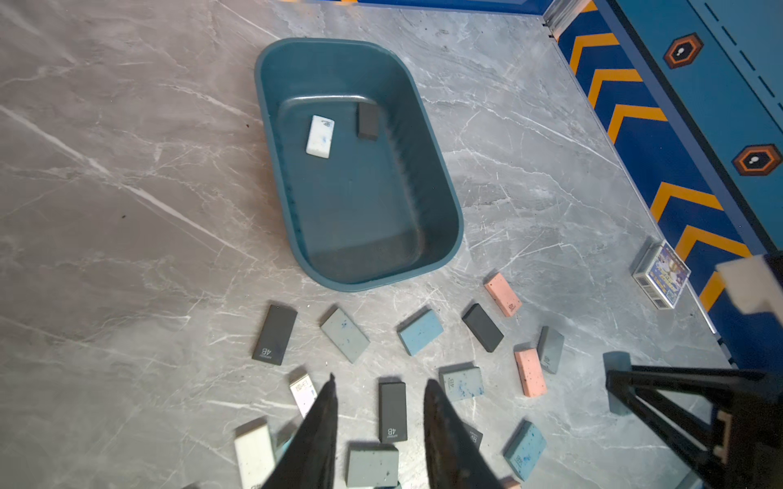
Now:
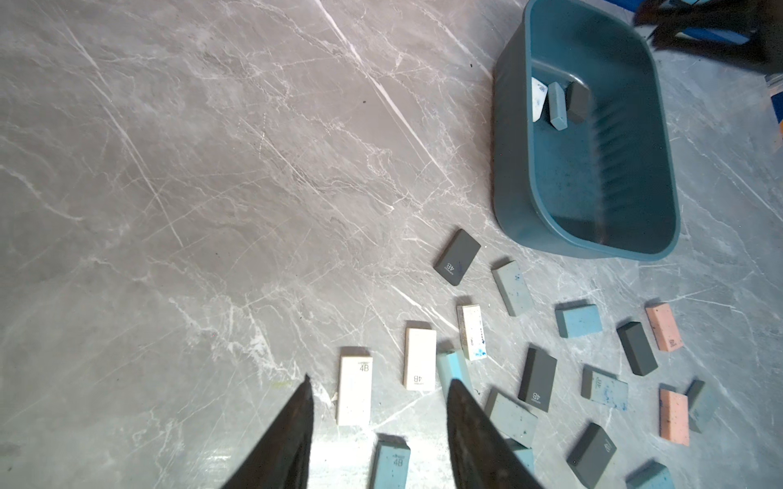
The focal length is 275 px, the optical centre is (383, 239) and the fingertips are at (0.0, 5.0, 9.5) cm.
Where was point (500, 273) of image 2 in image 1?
[325, 329]
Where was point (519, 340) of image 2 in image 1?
[367, 381]
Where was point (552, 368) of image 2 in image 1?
[402, 394]
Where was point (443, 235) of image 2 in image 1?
[257, 318]
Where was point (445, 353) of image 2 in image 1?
[284, 442]
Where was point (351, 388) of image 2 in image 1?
out of view
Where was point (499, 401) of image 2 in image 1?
[354, 457]
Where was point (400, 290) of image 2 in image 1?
[220, 400]
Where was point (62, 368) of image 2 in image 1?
out of view
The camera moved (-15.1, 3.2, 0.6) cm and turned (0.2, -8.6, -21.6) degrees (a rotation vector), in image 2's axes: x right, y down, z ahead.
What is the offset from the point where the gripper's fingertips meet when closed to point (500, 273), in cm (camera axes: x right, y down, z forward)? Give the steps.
Same point in image 1: (325, 329)
Lens distortion: small
Corrected for the turn = (325, 329) rotated by (-0.2, 8.6, 21.6) degrees = (338, 308)
Disparity in x = 338 - 500 = -162 px
Pixels from centre = 338 - 383 = -45 px
Depth = (focal length × move right - pixels from centre × move ahead) / disparity = (275 × (-15.1) - (-45) × 0.6) / (-162) = (-4152.5 - (-27)) / (-162) = -4125.5 / (-162) = 25.5 cm
Right of the camera ≈ 10.9 cm
Down from the camera ≈ 2.9 cm
From the fingertips = (right, down, depth) - fingertips = (10.9, 2.9, 25.5) - (0.0, 5.0, 9.5) = (10.9, -2.1, 16.0) cm
If I closed now, would that point be between the fingertips? no
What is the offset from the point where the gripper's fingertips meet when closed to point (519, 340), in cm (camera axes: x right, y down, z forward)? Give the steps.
Same point in image 1: (367, 381)
Lens distortion: small
Corrected for the turn = (367, 381) rotated by (-0.2, 8.6, 21.6) degrees = (356, 372)
Disparity in x = 356 - 519 = -163 px
Pixels from centre = 356 - 383 = -27 px
Depth = (focal length × move right - pixels from centre × move ahead) / disparity = (275 × (-15.1) - (-27) × 0.6) / (-163) = (-4152.5 - (-16.2)) / (-163) = -4136.3 / (-163) = 25.4 cm
Right of the camera ≈ 12.6 cm
Down from the camera ≈ 8.7 cm
From the fingertips = (right, down, depth) - fingertips = (12.6, 8.7, 25.4) - (0.0, 5.0, 9.5) = (12.6, 3.7, 15.9) cm
If I closed now, would that point be between the fingertips? no
